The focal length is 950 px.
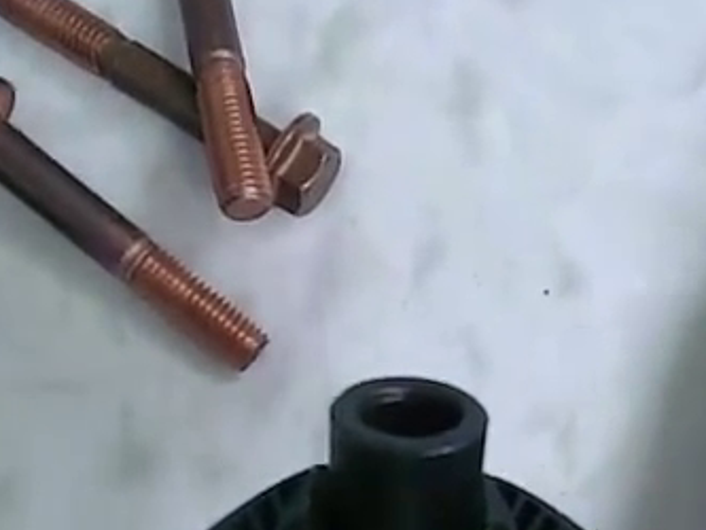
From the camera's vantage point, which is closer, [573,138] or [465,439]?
[465,439]

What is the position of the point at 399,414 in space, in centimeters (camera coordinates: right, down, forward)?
(0.6, 2.0, 12.6)

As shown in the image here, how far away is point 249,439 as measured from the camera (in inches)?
7.21

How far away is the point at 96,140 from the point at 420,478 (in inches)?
4.54

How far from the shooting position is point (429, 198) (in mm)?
200

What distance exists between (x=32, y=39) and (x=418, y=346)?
9.8 centimetres

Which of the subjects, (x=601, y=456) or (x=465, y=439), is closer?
(x=465, y=439)

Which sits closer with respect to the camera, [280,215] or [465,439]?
[465,439]

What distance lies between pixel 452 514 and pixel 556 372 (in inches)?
3.29

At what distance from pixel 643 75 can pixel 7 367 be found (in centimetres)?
14.5

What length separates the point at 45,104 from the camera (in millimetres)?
199

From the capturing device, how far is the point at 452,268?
0.196 meters

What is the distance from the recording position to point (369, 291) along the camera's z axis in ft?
0.634

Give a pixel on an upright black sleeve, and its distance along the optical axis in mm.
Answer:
(408, 522), 113 mm

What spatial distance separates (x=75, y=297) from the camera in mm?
188

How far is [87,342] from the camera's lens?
0.186 meters

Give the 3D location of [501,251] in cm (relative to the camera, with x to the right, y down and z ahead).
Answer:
(3.1, -0.3, 19.8)

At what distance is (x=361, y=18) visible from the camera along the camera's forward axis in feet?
0.693
